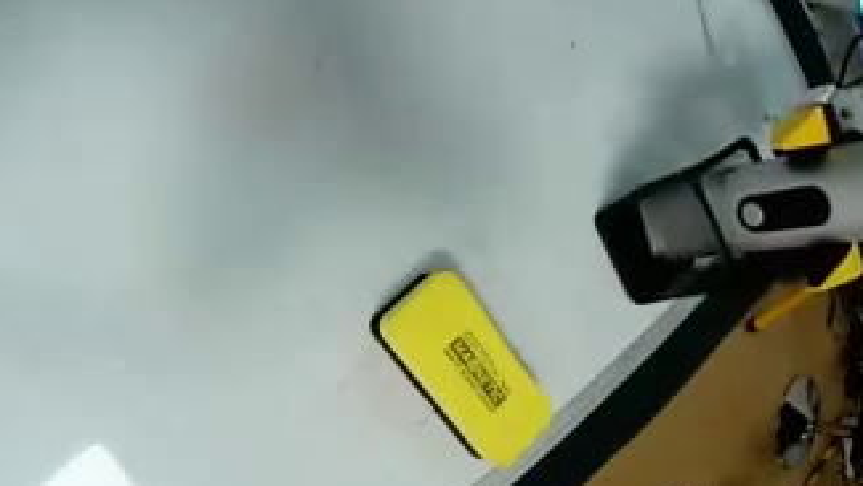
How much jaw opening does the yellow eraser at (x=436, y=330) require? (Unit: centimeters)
Looks like 5.3 cm.
